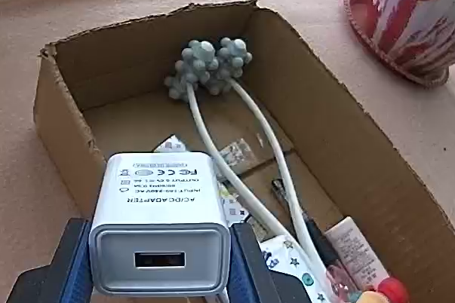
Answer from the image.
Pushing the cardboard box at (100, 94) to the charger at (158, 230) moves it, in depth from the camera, closer
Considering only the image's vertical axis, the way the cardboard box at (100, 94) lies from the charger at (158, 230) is up.
